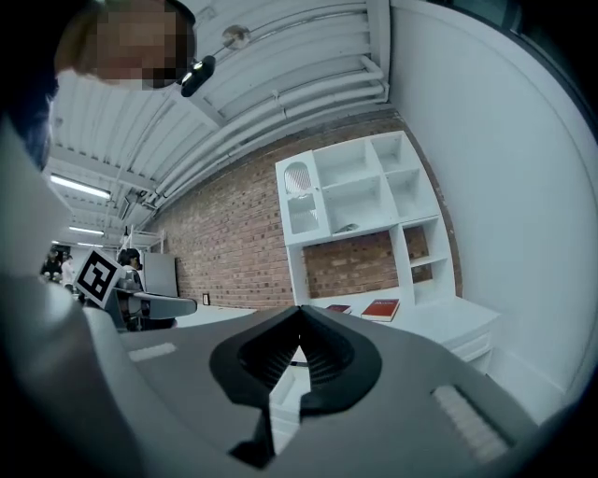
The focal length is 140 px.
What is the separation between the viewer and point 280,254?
1269 mm

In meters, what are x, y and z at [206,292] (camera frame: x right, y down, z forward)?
(-1.231, 0.738, 1.545)

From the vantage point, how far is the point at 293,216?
92.5 cm

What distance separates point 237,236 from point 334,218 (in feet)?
3.364

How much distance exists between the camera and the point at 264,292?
127.1 cm

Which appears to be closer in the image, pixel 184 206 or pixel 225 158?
pixel 225 158

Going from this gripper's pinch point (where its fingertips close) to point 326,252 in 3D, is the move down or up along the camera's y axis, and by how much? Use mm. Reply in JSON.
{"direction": "down", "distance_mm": 87}

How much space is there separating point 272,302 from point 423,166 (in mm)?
1854

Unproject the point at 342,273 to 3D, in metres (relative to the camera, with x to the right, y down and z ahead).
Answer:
(0.324, 0.300, 1.081)

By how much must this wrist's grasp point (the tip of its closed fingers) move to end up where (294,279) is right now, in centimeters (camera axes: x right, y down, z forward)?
(-3.9, 23.8, 79.9)

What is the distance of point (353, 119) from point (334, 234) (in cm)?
133.5

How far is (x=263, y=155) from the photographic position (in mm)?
1494

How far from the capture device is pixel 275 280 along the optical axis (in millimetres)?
1254

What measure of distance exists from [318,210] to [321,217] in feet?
0.179

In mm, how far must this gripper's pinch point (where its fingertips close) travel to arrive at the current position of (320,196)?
835

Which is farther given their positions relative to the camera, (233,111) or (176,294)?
(176,294)

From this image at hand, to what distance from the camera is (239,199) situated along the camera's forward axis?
4.973ft

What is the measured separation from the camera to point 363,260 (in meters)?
1.040

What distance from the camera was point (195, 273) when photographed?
1651 millimetres

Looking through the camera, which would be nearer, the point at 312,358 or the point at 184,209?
the point at 312,358

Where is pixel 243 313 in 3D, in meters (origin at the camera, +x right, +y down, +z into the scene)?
(-0.547, 0.731, 1.174)

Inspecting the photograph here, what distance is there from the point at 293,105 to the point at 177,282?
2.906m

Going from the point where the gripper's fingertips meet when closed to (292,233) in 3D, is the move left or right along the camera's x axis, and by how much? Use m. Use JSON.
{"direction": "left", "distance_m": 0.050}

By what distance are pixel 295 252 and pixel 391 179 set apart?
0.853 metres

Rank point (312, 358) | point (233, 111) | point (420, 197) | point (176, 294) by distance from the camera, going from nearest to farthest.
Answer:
point (312, 358), point (420, 197), point (233, 111), point (176, 294)

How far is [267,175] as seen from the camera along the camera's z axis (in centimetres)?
143.0

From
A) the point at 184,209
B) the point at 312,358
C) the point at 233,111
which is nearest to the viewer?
the point at 312,358
